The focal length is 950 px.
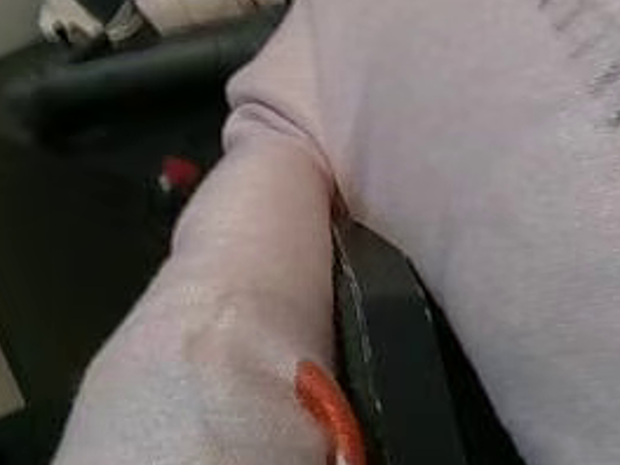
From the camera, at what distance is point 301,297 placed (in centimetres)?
8.0

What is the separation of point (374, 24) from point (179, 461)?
54 mm

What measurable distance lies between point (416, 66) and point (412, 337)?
0.025m

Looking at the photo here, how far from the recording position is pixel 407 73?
0.090 m

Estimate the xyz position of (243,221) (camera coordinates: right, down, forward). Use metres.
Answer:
(-0.007, -0.001, 0.092)

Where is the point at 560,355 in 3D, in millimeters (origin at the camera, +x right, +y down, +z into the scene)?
(17, 8, 69)

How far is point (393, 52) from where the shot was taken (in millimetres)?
93

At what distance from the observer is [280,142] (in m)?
0.115

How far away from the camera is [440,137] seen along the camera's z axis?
83mm

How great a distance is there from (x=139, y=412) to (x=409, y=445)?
0.019 m

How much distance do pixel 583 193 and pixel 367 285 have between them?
0.022 m

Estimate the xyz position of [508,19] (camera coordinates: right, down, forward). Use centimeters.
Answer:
(1.6, -1.7, 7.6)

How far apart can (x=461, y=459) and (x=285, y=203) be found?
0.036 metres

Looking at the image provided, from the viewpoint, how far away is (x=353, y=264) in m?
0.088

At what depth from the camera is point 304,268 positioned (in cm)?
8.5

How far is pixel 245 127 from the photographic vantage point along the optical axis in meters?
0.125

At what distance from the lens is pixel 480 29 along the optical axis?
0.259ft

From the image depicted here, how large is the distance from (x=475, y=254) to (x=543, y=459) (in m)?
0.015
